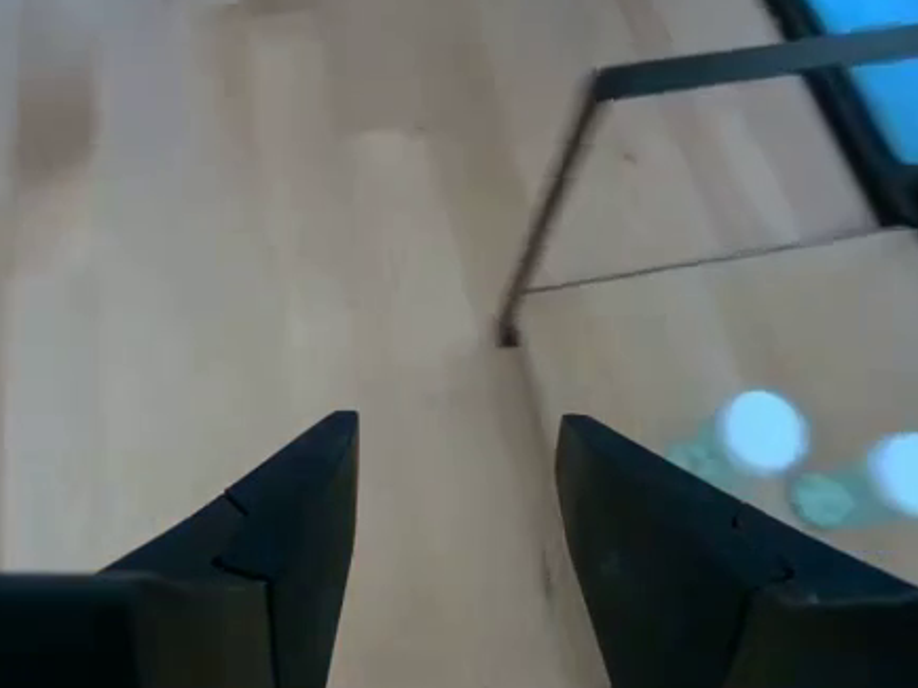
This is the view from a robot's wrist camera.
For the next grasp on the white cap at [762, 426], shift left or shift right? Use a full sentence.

In this image, the white cap at [762, 426] sits on the gripper's right.

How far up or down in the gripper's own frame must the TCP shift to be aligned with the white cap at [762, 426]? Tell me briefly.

Go 2.0 inches down.

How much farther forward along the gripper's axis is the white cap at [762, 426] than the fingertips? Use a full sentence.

The fingertips would come level with the white cap at [762, 426] after a forward move of 4.1 inches.

